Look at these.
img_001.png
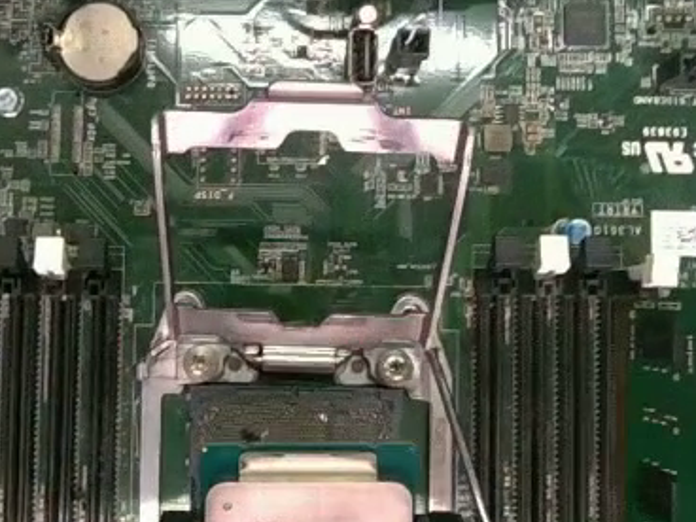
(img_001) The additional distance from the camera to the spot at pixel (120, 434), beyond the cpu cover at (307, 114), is 4.0 centimetres.
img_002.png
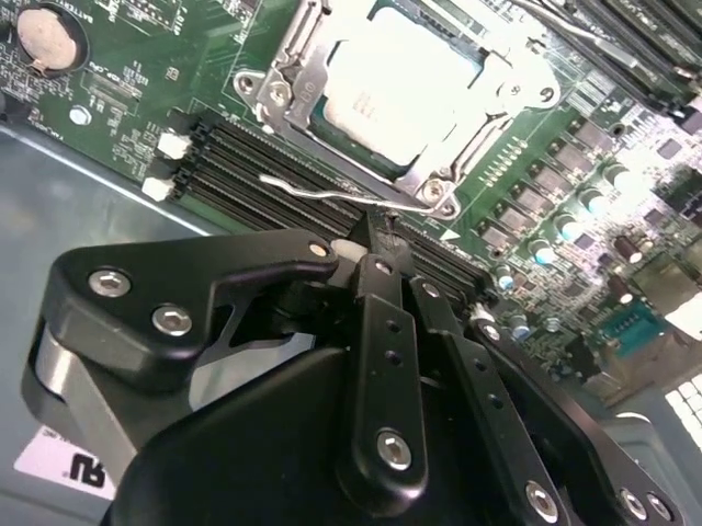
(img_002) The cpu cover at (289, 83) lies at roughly 15.4 centimetres from the camera.
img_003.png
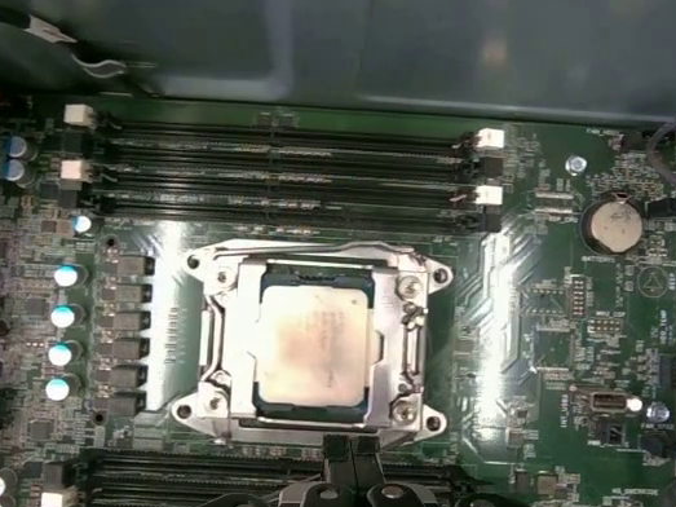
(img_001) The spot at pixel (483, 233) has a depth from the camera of 19.1 centimetres.
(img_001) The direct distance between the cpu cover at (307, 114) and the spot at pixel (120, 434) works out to 9.3 centimetres.
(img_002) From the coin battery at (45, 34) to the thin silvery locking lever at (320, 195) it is 11.1 centimetres.
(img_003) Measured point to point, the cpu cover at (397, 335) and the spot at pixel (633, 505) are 11.4 centimetres apart.
